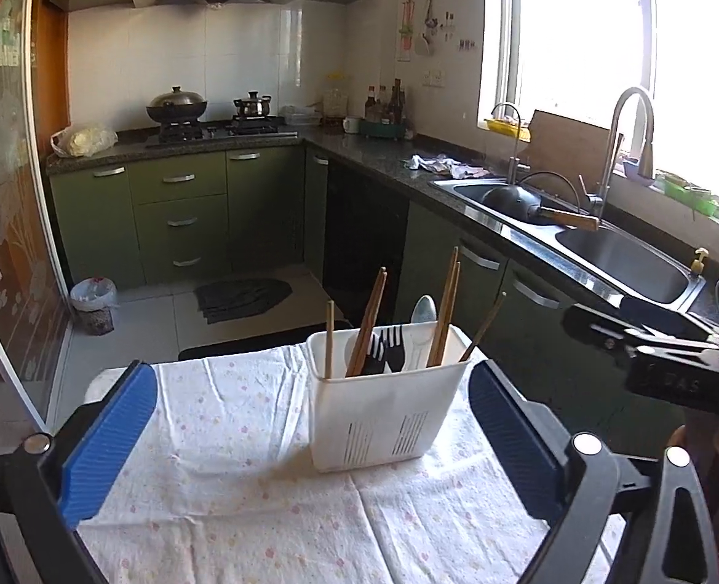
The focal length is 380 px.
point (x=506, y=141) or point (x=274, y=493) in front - point (x=274, y=493)
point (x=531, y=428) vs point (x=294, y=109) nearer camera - point (x=531, y=428)
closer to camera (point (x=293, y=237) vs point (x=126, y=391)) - point (x=126, y=391)
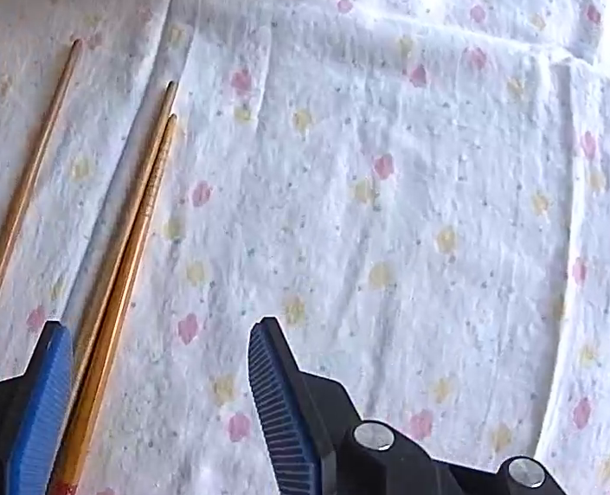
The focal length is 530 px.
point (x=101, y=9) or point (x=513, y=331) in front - point (x=513, y=331)
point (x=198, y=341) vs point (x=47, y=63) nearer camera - point (x=198, y=341)
